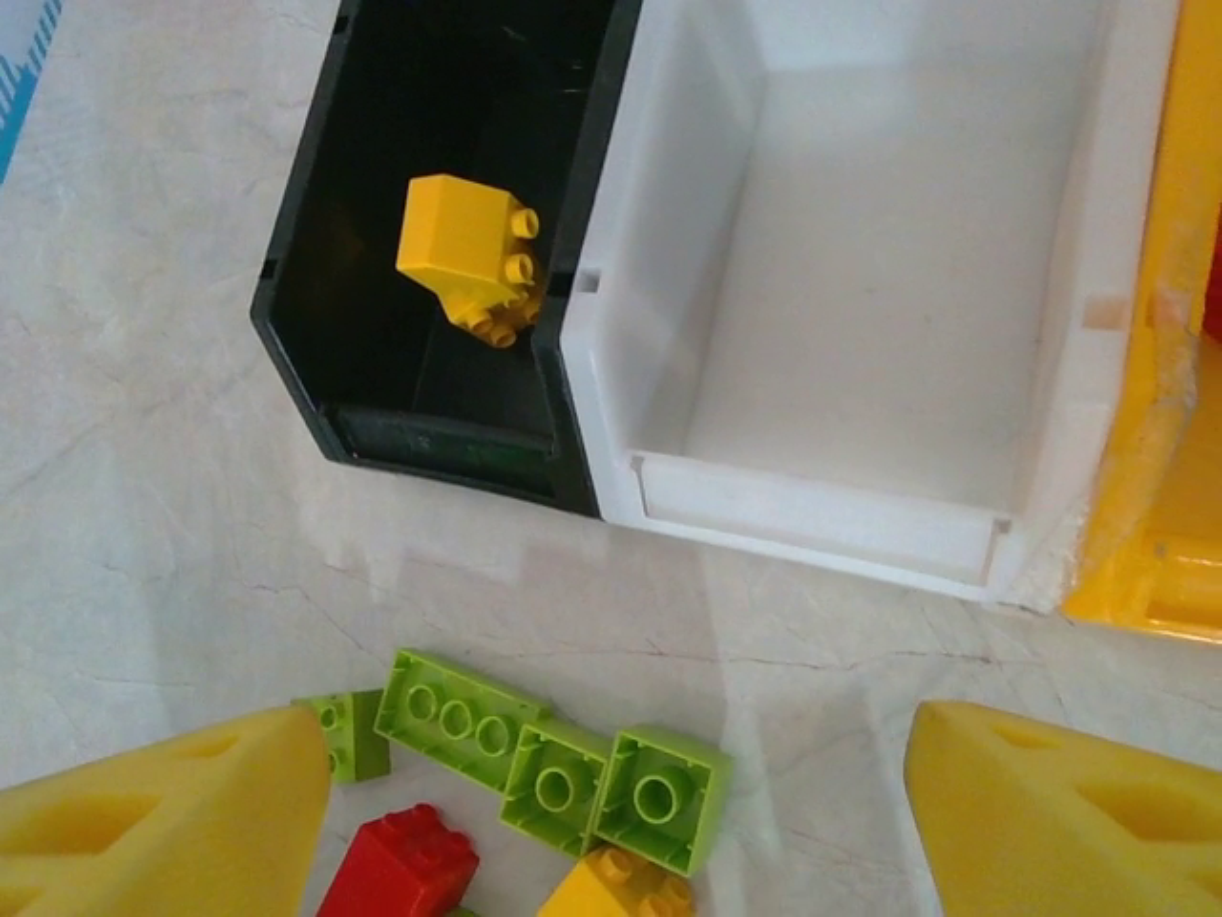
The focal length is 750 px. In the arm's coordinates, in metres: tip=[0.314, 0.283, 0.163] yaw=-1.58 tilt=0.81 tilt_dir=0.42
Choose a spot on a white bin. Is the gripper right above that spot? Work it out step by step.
White bin: at (821, 507)
Spot straight below the gripper: (814, 693)
Offset right in the image ≈ 0.013 m
Offset up in the image ≈ 0.047 m
Image right, in the arm's axes = (cos(yaw), sin(yaw)) = (cos(-1.58), sin(-1.58)) = (-0.009, -1.000)
Image up, in the arm's axes = (-sin(yaw), cos(yaw)) = (1.000, -0.009)
Move = offset right × image right + offset up × image up = 0.013 × (-0.009, -1.000) + 0.047 × (1.000, -0.009) = (0.047, -0.013) m
Target = tip + move = (0.314, 0.283) + (0.047, -0.013) = (0.361, 0.270) m
Length of the move = √(0.047² + (-0.013)²) = 0.049 m
Lined up (within 0.02 m)? 0.049 ≥ 0.02, so no
